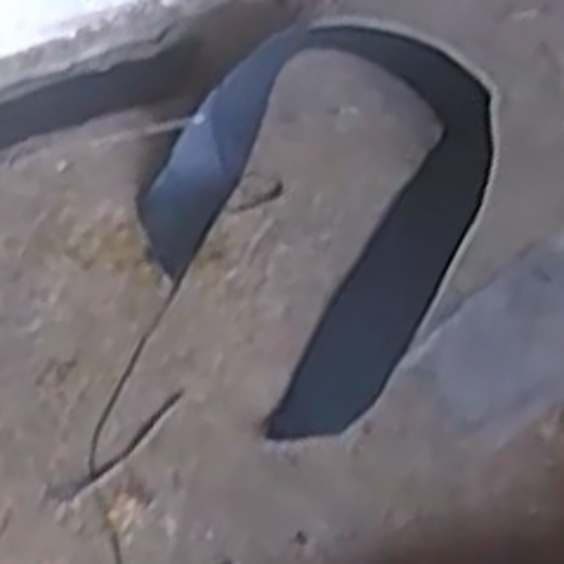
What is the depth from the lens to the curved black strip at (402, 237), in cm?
55.8
